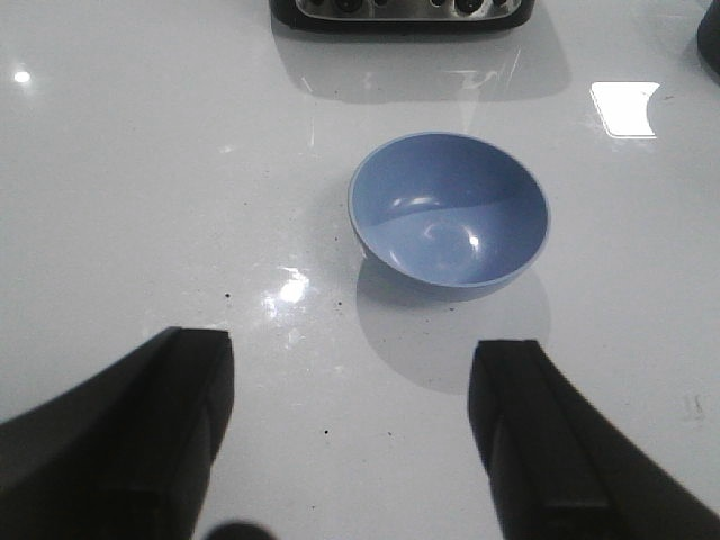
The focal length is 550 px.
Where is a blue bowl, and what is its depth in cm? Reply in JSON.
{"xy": [446, 208], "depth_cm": 43.2}
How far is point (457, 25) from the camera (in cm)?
54.8
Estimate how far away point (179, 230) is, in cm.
41.6
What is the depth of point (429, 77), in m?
0.536
